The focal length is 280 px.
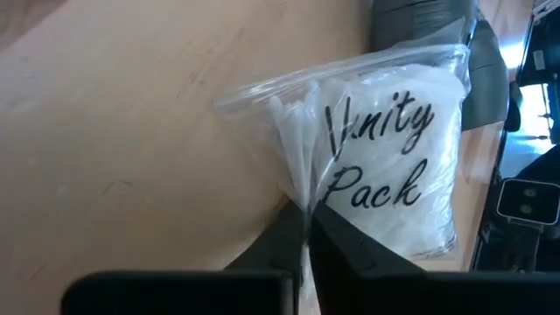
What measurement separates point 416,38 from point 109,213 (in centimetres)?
14.2

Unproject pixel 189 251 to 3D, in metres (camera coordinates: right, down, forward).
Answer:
(-0.030, 0.030, 0.092)

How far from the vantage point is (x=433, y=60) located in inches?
4.97

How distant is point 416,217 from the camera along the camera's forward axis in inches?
4.80

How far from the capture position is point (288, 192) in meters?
0.111

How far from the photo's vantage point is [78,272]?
0.072m

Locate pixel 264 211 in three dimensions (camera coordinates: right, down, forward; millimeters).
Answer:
(-7, 20, 110)

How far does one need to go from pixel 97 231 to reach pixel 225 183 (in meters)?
0.040

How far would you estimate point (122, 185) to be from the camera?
0.257 ft

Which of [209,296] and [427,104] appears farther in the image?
[427,104]

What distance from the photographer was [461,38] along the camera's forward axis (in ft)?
0.431

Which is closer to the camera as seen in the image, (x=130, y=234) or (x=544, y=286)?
(x=544, y=286)

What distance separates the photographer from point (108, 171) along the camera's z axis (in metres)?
0.076

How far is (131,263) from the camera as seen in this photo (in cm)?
8.1

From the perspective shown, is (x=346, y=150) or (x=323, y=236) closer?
(x=323, y=236)

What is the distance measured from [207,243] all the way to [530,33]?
1.758ft

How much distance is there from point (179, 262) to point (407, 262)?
0.219ft

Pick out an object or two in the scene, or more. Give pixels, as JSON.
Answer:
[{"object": "clear packet", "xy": [385, 166]}]
